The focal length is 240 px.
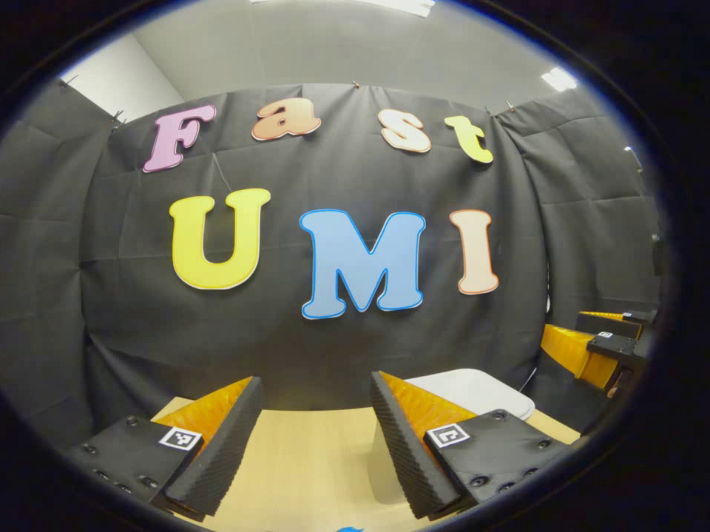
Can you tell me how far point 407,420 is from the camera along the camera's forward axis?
75mm

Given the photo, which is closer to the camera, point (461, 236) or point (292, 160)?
point (292, 160)

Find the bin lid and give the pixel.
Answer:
[480, 387]

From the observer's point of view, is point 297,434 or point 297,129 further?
point 297,129

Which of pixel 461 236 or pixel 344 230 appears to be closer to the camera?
pixel 344 230

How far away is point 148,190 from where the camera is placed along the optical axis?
58.6 centimetres

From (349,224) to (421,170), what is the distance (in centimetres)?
39.0

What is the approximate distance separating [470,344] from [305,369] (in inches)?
24.04

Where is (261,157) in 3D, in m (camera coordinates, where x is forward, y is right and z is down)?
(0.689, -0.304, -0.433)

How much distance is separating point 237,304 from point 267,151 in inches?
23.35

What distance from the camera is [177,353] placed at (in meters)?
0.563

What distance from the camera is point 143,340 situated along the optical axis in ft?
1.747

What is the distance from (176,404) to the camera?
518mm

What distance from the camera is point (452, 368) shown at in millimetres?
768

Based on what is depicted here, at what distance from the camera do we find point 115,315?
1.660 feet

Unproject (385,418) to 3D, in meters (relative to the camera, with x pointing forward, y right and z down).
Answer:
(0.093, 0.019, 0.084)

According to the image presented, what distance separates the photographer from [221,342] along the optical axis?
0.603m

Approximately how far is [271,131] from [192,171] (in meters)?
0.333
